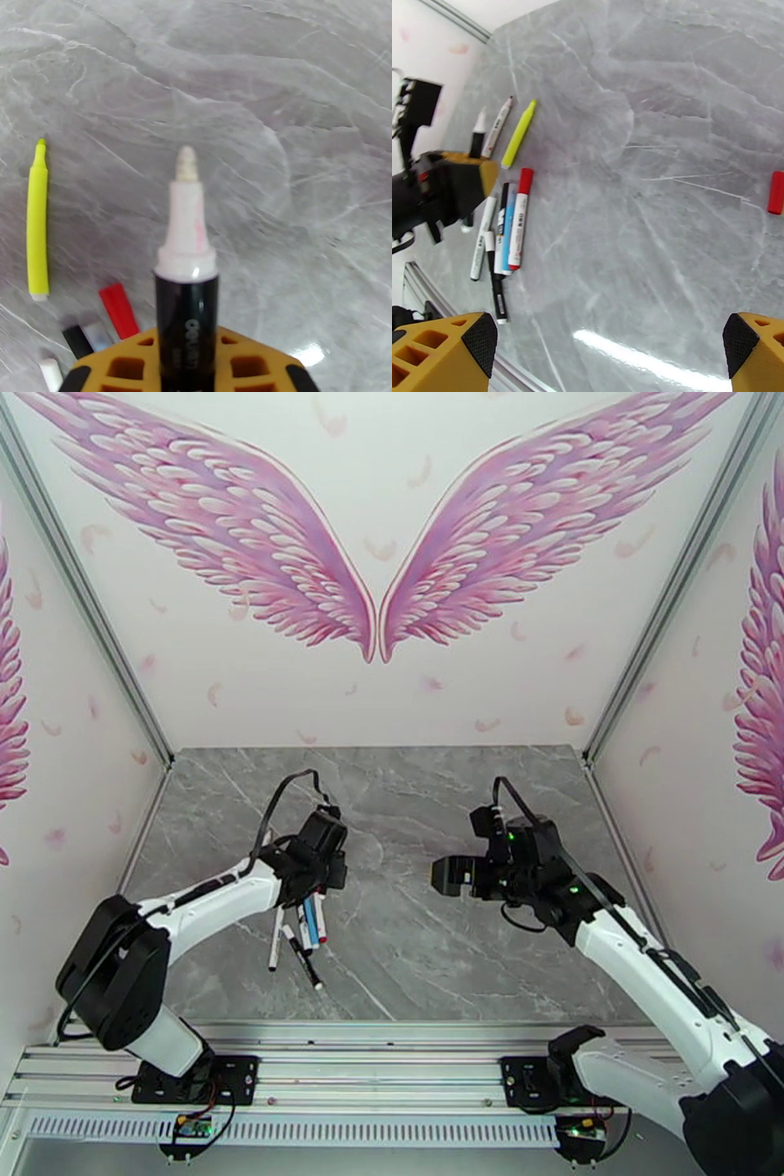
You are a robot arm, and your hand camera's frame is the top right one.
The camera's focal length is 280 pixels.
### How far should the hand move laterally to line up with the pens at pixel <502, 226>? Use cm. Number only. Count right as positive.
-15.7

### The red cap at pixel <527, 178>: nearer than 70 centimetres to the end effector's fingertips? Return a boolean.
True

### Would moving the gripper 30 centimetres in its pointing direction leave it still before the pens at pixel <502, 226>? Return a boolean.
False

